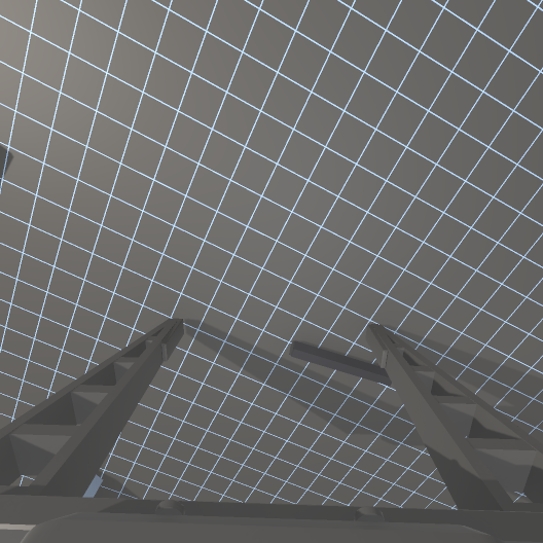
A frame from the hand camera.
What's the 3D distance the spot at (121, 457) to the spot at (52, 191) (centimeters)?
15.5 centimeters.
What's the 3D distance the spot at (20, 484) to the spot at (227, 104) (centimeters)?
25.6 centimeters.
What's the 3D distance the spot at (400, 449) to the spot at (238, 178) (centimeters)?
17.4 centimeters.
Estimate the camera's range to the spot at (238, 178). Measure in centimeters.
13.1 centimeters.
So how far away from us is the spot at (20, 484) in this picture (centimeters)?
19.6 centimeters.
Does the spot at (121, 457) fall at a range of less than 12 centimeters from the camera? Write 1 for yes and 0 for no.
0
